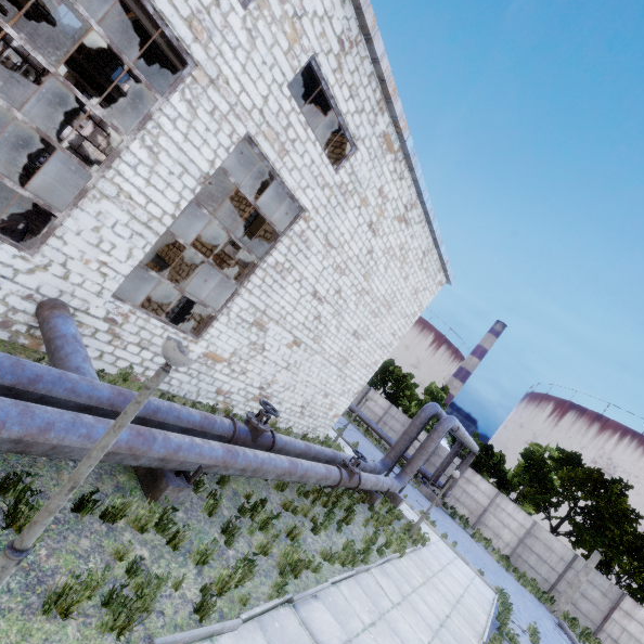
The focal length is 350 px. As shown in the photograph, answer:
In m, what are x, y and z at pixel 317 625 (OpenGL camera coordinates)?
(-0.09, -5.49, -6.23)

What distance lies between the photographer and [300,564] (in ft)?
23.6

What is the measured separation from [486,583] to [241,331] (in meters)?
17.0

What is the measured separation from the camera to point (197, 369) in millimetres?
10839

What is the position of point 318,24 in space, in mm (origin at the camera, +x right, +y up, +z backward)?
(-94, 7037, -8282)

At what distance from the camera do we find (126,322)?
8.69 meters

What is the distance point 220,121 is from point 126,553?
8.36 m

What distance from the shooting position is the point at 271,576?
6.58 meters

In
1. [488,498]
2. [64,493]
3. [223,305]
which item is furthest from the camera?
[488,498]

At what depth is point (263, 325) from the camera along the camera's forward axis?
1179 centimetres

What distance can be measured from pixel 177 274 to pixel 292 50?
901 centimetres

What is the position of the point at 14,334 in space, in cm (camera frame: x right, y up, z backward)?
(-647, -27, -727)

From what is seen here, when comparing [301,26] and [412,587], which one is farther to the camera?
[412,587]

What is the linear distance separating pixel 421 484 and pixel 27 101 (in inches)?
1345

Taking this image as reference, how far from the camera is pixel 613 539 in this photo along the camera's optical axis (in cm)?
2486

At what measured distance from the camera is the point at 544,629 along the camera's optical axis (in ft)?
55.2

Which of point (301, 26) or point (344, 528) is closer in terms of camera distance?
point (301, 26)

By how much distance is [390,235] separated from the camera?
13.9 metres

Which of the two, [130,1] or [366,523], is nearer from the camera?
[130,1]

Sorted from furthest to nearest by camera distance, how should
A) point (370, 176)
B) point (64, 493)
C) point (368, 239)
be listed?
point (368, 239), point (370, 176), point (64, 493)

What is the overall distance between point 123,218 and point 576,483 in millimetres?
34172

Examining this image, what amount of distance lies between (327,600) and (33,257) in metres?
9.22

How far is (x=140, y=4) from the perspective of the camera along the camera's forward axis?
22.2 ft
